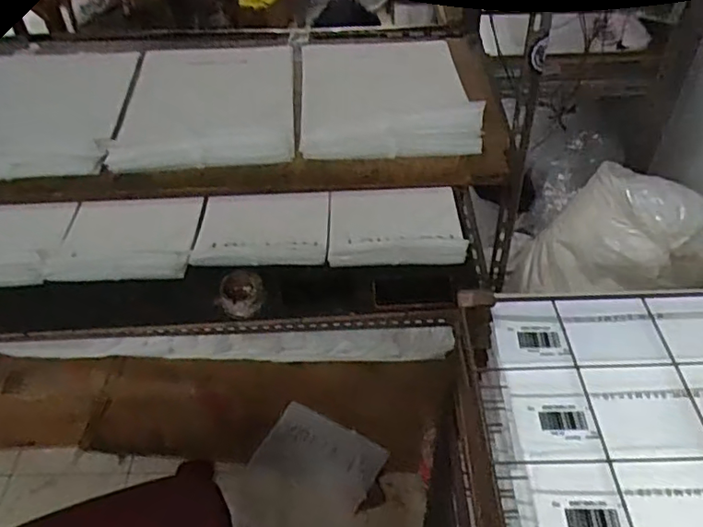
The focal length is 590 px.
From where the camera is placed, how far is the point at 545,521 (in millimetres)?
537

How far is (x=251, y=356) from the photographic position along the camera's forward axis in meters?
1.609

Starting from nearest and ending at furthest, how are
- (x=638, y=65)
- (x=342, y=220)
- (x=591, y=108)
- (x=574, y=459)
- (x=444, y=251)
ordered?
(x=574, y=459) < (x=444, y=251) < (x=342, y=220) < (x=638, y=65) < (x=591, y=108)

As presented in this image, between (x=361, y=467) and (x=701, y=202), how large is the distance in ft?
3.184

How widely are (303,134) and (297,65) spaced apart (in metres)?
0.280

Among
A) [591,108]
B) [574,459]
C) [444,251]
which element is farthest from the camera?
[591,108]

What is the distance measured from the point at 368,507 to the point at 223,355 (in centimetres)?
54.6

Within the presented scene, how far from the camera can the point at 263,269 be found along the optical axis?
49.85 inches

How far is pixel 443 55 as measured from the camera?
123.9 cm

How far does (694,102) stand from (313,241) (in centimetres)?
101.5

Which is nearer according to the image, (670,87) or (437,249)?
(437,249)

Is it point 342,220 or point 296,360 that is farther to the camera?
point 296,360

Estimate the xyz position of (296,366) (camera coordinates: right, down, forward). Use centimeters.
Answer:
(-15.7, 29.2, 167.6)

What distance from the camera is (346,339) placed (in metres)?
1.642

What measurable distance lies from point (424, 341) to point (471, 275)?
403mm

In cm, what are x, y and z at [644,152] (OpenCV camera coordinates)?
(84.3, -31.9, 169.9)

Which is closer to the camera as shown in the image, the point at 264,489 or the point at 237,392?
the point at 264,489

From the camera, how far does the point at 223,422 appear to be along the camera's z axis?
164.5cm

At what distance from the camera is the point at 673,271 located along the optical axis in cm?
120.4

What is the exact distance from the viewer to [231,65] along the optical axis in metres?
1.232

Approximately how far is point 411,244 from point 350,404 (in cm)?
59.5

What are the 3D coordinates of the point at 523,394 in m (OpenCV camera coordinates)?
(0.180, 0.137, 0.618)

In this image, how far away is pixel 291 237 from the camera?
4.553ft
